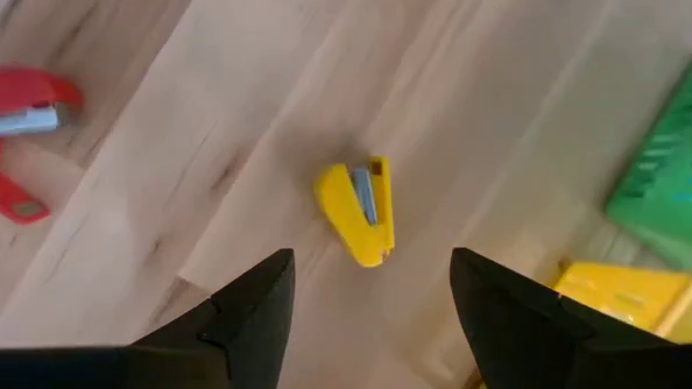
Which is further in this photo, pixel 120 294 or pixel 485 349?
pixel 120 294

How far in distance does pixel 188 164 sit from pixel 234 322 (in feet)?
0.29

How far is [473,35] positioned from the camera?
155 millimetres

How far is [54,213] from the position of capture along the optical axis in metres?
0.13

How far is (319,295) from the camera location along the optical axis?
0.508 feet

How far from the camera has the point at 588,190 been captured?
17.7 cm

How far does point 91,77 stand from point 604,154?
0.21 m

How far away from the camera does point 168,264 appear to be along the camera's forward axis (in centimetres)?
14.0

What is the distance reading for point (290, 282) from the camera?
0.322 feet

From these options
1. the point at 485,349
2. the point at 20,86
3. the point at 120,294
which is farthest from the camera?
the point at 120,294

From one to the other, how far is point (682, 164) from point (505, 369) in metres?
0.13

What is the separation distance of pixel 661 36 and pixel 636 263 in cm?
10.9

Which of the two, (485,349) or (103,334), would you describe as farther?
(103,334)

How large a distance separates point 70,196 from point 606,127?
0.734 ft

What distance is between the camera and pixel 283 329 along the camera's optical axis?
3.59 inches

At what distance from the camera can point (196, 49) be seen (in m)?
0.13

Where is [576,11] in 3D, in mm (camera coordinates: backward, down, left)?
(-164, -80, -100)

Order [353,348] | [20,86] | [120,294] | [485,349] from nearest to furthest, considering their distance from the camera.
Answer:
1. [485,349]
2. [20,86]
3. [120,294]
4. [353,348]

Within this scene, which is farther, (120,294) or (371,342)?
(371,342)

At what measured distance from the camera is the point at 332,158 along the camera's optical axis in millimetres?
149

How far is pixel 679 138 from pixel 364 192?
13.4 cm

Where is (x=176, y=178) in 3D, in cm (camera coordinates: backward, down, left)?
(-13.7, -0.6, 6.2)

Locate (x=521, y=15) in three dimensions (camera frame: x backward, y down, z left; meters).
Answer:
(-0.159, -0.075, -0.073)
